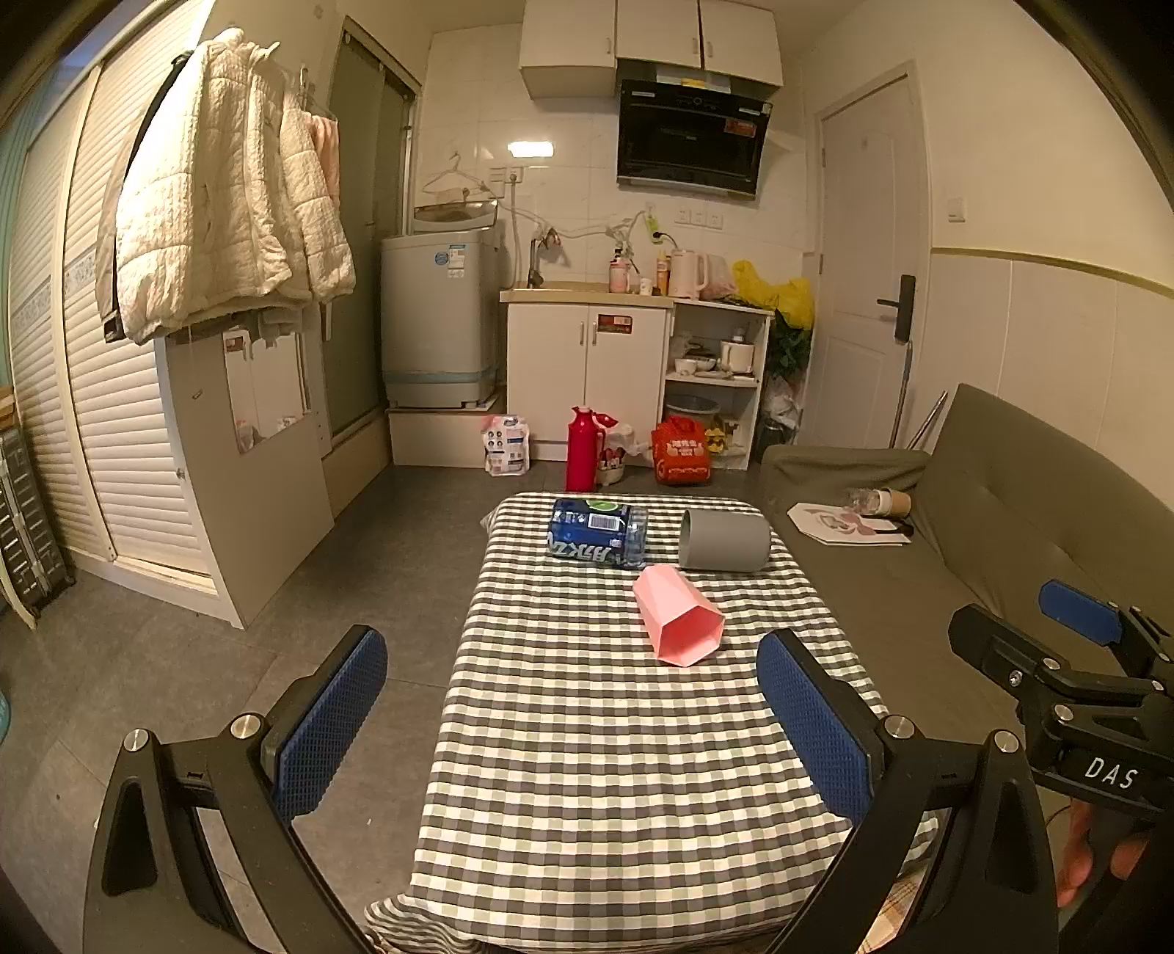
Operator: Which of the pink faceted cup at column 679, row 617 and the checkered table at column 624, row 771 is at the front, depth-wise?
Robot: the checkered table
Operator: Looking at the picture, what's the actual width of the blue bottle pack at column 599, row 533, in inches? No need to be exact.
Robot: about 3 inches
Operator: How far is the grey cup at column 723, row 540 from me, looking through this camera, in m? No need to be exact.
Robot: about 0.49 meters
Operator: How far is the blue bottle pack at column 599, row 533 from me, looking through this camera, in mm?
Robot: about 503 millimeters
